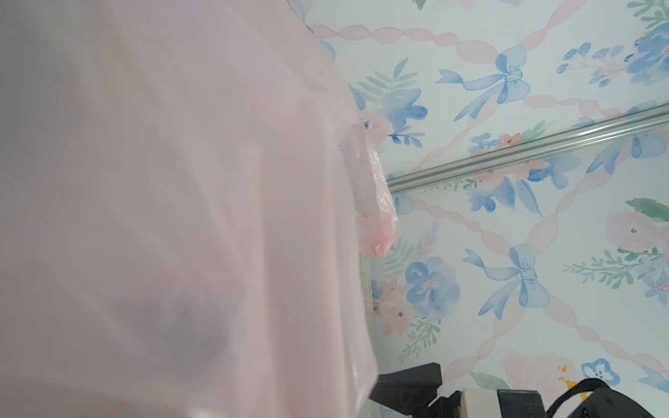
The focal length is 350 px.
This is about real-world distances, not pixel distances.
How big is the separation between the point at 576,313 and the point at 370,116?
59.6cm

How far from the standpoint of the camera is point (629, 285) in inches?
27.32

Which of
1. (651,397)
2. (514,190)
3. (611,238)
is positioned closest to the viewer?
(651,397)

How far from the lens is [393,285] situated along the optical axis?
91.8 centimetres

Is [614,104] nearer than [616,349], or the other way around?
[616,349]

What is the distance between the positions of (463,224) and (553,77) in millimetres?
354

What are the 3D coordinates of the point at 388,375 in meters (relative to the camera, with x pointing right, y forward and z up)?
(0.049, 0.295, -0.140)

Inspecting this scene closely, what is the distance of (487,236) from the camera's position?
0.855 m

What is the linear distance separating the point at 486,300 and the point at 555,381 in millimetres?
204

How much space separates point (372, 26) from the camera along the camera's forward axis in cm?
58.0

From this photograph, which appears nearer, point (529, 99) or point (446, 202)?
point (529, 99)

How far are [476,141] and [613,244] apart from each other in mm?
365

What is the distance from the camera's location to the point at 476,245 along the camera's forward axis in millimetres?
859

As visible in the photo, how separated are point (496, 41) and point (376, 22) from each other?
0.712ft

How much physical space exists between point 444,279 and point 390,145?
0.345 metres

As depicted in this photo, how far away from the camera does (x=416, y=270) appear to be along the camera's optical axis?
35.58 inches

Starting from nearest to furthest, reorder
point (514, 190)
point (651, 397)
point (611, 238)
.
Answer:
point (651, 397) → point (611, 238) → point (514, 190)

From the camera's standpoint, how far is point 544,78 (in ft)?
2.281

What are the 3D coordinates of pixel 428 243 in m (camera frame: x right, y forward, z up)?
(0.252, 0.916, -0.091)

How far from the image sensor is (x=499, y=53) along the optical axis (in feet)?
2.102

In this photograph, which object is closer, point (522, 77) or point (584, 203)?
point (522, 77)

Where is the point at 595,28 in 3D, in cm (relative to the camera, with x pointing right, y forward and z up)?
(44.0, 60.6, 28.1)

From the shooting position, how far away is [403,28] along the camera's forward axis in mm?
585
